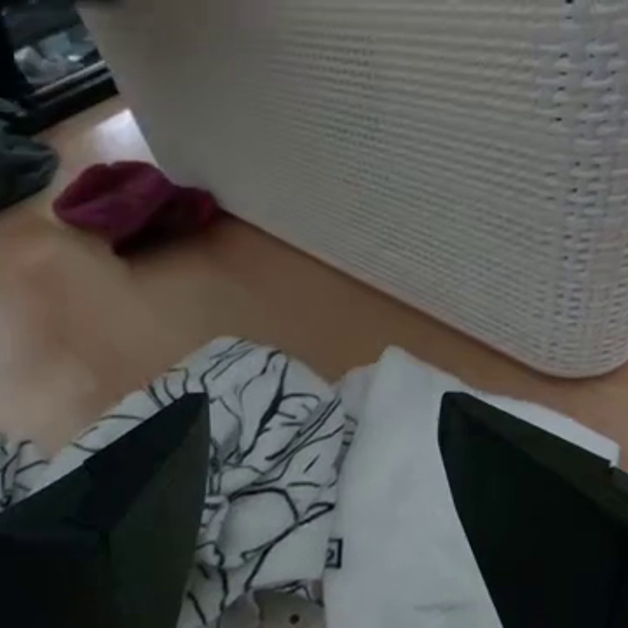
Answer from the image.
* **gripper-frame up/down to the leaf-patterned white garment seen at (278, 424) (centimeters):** down by 3
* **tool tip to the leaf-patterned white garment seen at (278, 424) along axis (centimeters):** 5
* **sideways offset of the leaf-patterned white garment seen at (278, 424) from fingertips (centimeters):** left by 1
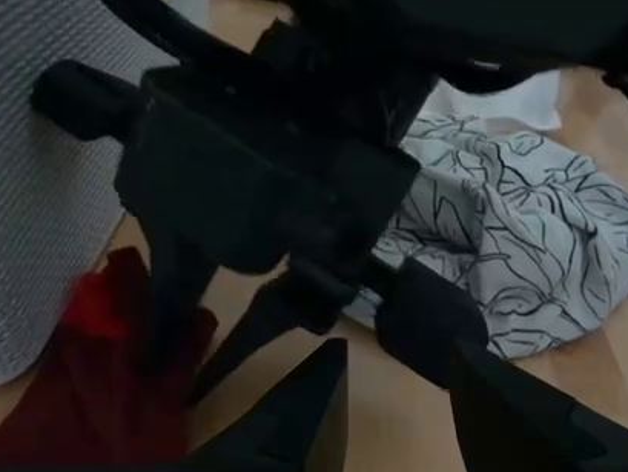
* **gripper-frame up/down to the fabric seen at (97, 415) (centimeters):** down by 6
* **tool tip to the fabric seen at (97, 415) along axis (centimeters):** 7
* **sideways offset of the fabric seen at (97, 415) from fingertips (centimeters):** left by 11
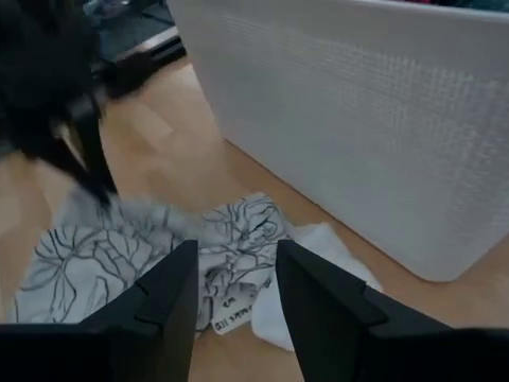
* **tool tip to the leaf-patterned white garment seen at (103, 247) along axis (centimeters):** 18
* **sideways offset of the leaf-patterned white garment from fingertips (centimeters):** left by 10
